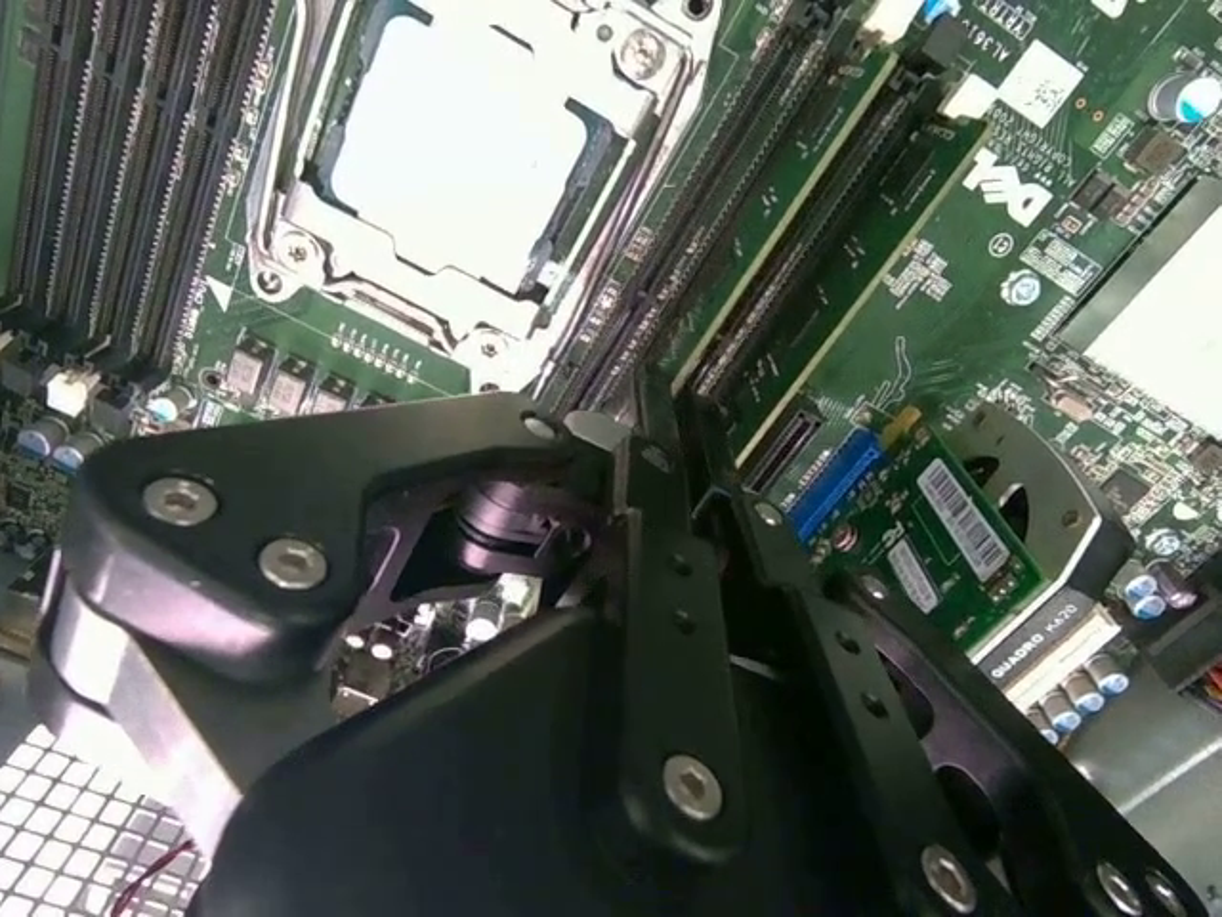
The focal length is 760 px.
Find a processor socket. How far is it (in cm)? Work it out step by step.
Location: (482, 144)
Opposite edges: (299, 67), (634, 213)
Size in pixels = √((634 - 299)² + (213 - 67)²) = 365 px
Real size ≈ 7.2 cm
Depth = focal length × real size / size in pixels = 760 × 7.2 / 365 = 15.0 cm
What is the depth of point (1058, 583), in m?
0.123
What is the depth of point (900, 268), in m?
0.167
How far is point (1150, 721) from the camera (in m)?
0.216
